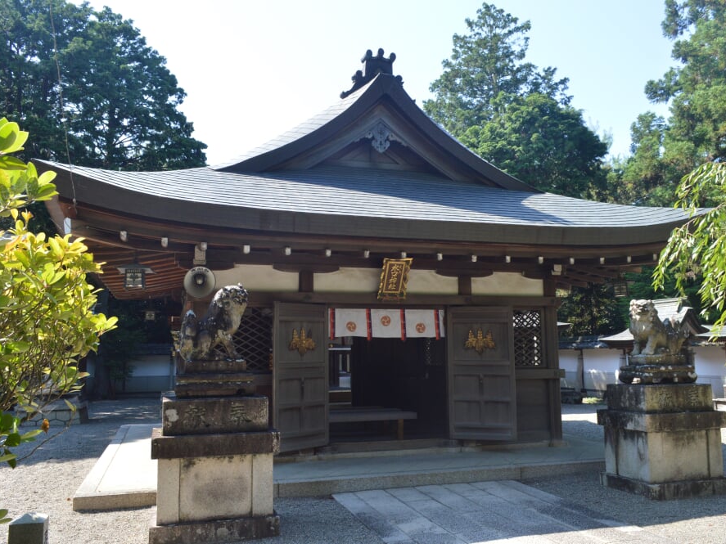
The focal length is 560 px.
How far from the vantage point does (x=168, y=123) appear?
26.6 meters

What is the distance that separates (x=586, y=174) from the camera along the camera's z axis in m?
28.1

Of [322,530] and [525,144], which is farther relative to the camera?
[525,144]

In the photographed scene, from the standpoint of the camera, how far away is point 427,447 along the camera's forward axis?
30.6ft

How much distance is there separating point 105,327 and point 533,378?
8.16 metres

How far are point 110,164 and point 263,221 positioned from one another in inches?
790

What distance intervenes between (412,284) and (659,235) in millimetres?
4064

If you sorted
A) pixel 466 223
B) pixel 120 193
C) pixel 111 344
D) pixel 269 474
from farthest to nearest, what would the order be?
pixel 111 344, pixel 466 223, pixel 120 193, pixel 269 474

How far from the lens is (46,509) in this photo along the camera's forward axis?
23.1 feet

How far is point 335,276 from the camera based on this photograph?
356 inches

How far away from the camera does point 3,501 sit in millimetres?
7666

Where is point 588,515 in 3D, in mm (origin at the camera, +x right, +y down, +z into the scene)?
(2520, 2720, 6214)

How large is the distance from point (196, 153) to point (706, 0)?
33685mm

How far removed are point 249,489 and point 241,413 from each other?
2.43ft

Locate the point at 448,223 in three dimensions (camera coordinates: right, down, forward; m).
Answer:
(1.27, -0.71, 8.22)

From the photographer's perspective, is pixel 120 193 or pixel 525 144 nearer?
pixel 120 193

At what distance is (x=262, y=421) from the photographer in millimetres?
5759

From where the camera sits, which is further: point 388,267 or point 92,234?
point 388,267

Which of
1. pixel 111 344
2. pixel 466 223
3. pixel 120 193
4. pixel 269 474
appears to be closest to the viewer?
pixel 269 474

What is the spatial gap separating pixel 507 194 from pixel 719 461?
6.02 meters

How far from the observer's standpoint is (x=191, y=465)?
5.40 m

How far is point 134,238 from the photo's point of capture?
289 inches

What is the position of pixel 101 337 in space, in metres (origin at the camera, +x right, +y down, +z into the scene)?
(-11.05, 2.77, 23.76)
